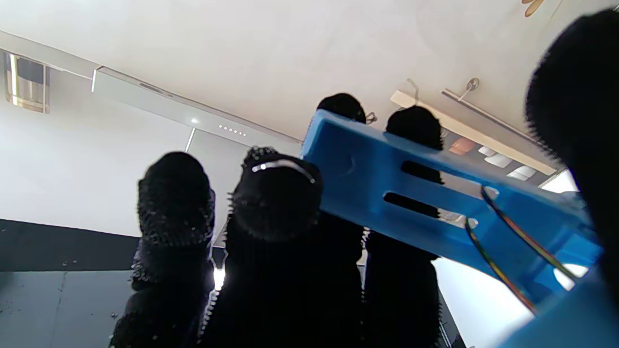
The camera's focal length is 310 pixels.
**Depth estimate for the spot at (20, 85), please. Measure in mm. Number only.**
570

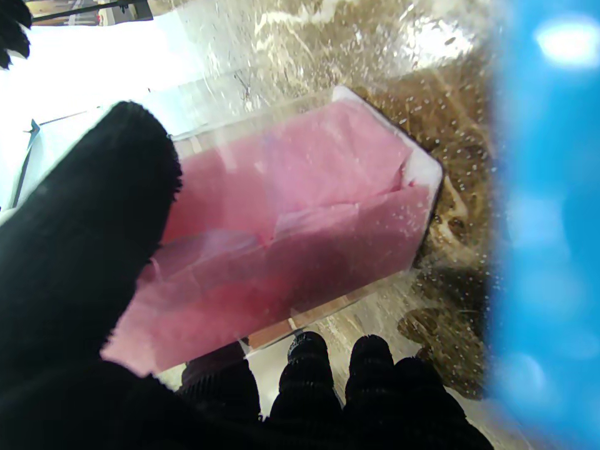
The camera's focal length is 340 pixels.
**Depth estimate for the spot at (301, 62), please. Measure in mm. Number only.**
150

